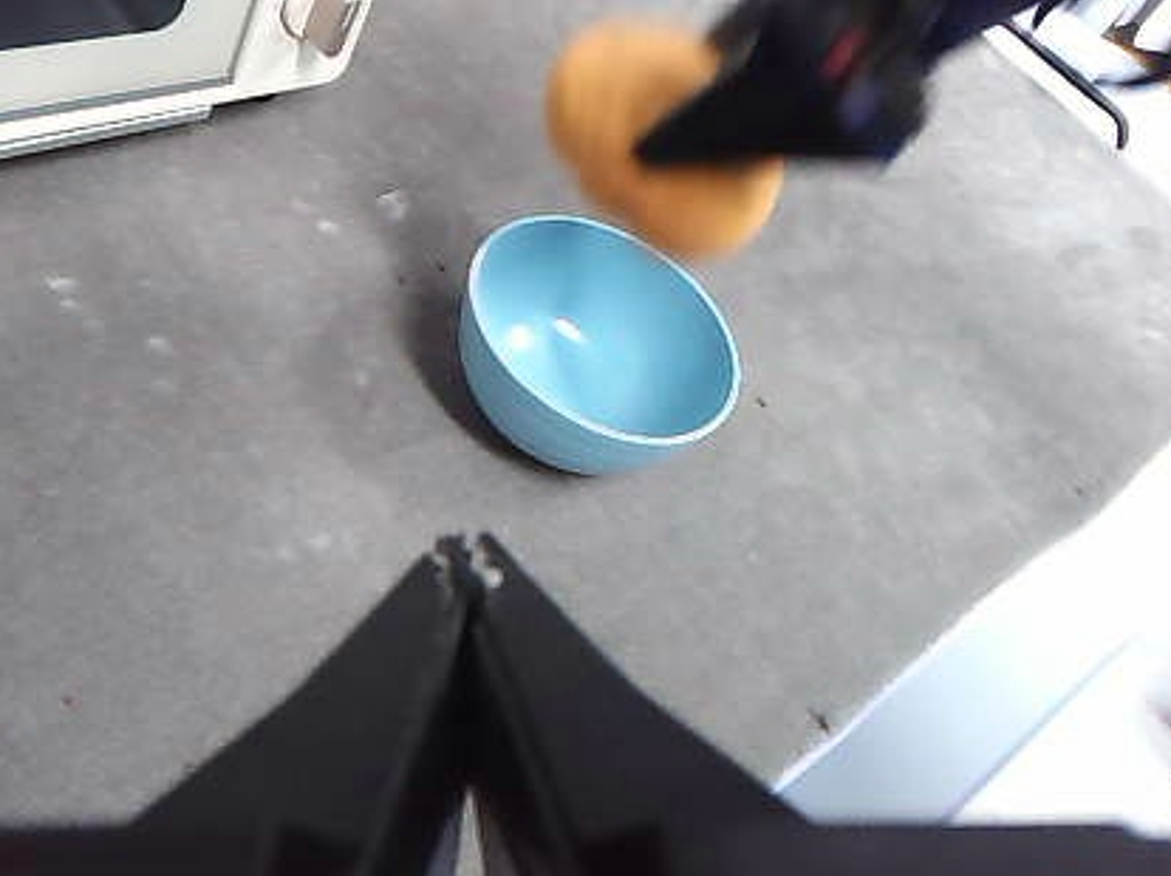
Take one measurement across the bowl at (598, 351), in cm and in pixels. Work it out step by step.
Actual span ≈ 11.7 cm
Edges: (484, 242), (686, 444)
Span in the image = √((686 - 484)² + (444 - 242)²) = 286 px
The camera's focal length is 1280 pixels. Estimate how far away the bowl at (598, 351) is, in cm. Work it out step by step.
Distance = focal length × actual span / span in the image = 1280 × 11.7 / 286 = 52.4 cm
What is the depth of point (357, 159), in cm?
62.0
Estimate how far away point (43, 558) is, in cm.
41.9
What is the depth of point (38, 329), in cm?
48.0
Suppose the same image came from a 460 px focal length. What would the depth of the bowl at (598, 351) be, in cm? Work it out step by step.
Distance = focal length × actual span / span in the image = 460 × 11.7 / 286 = 18.8 cm
